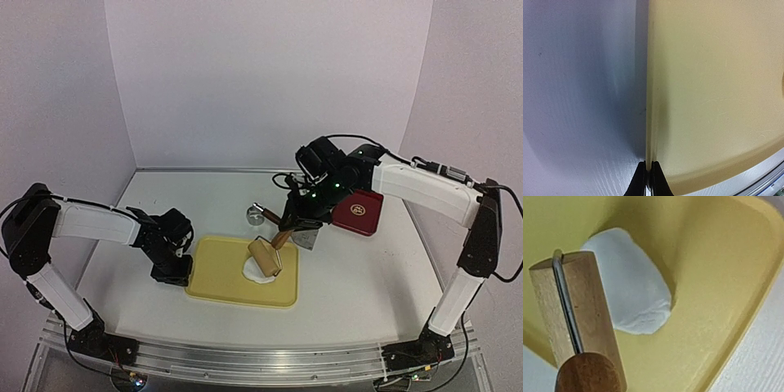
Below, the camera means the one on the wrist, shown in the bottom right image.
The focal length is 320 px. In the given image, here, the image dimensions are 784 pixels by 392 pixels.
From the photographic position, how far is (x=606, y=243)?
0.25 meters

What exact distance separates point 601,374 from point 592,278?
6.5cm

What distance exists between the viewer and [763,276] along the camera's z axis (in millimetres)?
244

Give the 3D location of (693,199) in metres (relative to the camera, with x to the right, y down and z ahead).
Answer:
(0.033, -0.075, 0.247)

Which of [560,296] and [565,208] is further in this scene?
[565,208]

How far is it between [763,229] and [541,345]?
0.772 ft

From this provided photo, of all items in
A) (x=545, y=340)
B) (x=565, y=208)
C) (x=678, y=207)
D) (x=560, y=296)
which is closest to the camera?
(x=560, y=296)

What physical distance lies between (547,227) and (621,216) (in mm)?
76

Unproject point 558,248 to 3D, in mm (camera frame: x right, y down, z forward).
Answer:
(-88, -42, 286)

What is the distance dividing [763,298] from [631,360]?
127 millimetres

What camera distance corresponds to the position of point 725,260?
0.25 m

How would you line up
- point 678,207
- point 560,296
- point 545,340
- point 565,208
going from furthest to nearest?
point 545,340 > point 565,208 > point 678,207 > point 560,296

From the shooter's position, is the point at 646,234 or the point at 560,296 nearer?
the point at 560,296

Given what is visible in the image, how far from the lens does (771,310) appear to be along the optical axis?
0.25 meters

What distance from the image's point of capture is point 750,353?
10.18 inches

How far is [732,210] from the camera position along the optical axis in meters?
0.24

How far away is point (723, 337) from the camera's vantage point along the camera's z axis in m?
0.26

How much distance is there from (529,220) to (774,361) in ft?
0.85

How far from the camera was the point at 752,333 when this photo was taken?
0.26m

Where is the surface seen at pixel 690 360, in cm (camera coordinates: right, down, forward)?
(3.3, 5.7, 27.2)

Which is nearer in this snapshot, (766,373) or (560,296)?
(560,296)

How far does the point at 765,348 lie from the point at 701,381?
6.2cm

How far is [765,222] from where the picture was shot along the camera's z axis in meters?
0.24
